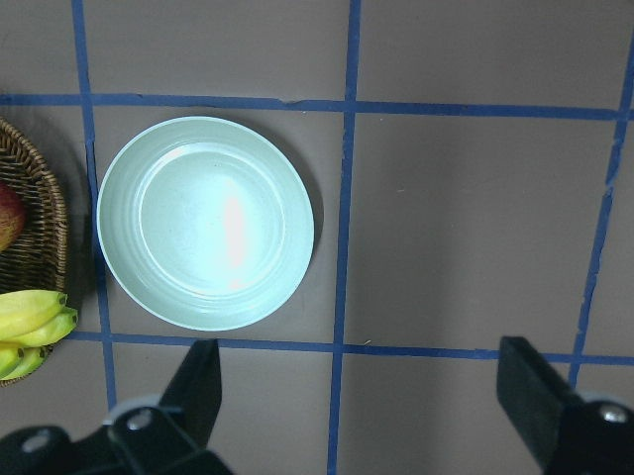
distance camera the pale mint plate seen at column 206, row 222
0.432 m.

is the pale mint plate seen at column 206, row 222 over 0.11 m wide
Yes.

